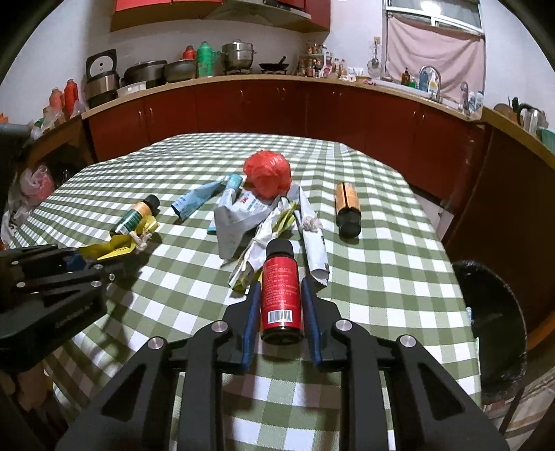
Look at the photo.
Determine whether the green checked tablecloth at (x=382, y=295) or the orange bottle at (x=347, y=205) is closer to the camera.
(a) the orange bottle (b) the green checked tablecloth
(b) the green checked tablecloth

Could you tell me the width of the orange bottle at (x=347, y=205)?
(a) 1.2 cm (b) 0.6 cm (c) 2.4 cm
(c) 2.4 cm

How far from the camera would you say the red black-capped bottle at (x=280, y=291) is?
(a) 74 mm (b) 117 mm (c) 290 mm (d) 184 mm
(b) 117 mm

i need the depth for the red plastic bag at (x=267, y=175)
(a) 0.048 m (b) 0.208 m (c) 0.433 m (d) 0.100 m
(b) 0.208 m

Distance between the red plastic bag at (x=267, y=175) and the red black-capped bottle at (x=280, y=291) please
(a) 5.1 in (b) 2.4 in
(a) 5.1 in

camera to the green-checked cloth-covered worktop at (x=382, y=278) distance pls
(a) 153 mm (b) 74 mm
(a) 153 mm

